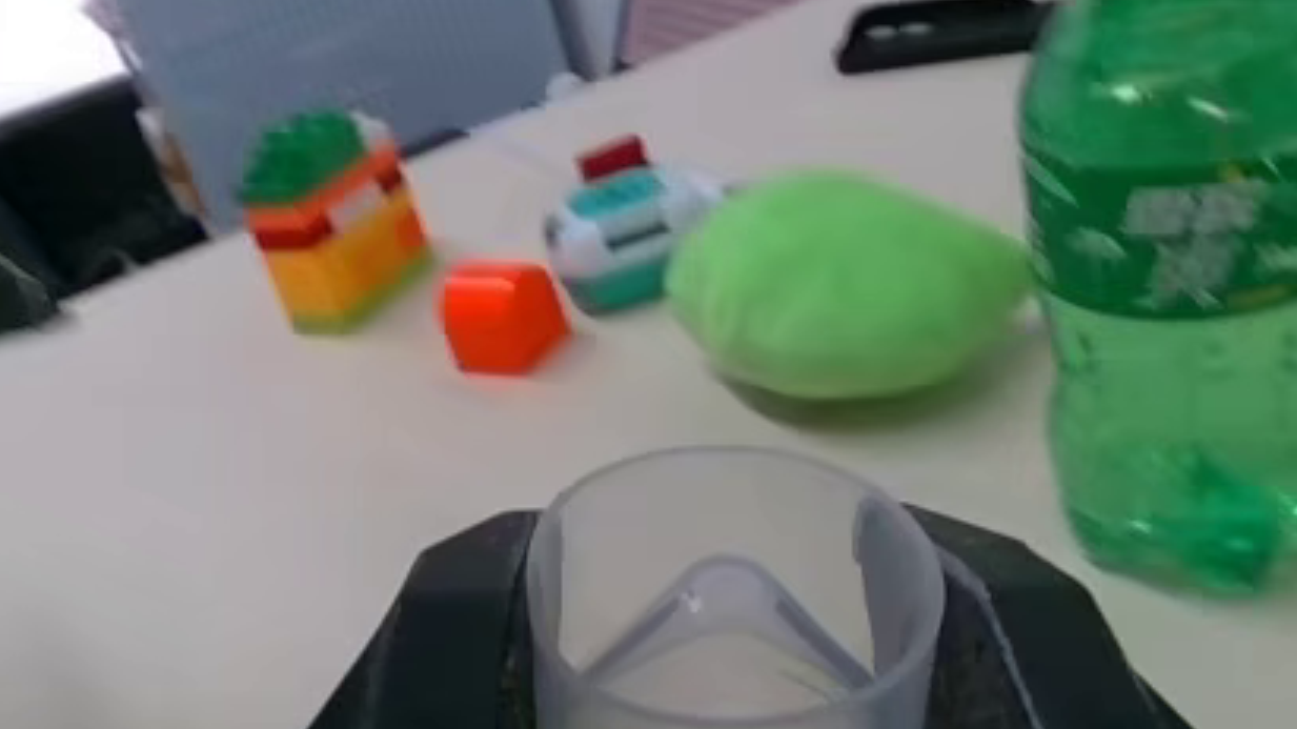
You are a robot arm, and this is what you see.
<question>Give me the width of the orange block near (503,307), please.</question>
<answer>Around 4.7 cm, I'd say.</answer>
